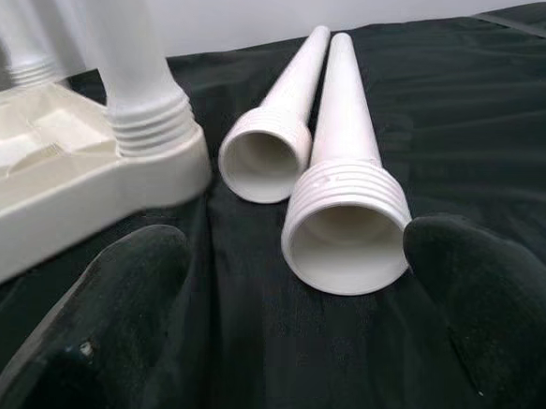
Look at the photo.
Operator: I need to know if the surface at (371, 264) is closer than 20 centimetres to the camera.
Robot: yes
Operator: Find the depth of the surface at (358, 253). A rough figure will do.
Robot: about 16 centimetres
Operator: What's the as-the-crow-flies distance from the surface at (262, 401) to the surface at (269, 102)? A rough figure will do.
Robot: about 17 centimetres
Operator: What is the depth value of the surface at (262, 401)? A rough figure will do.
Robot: about 12 centimetres
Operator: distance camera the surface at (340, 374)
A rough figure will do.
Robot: about 12 centimetres
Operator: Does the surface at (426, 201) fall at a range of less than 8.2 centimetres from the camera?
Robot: no
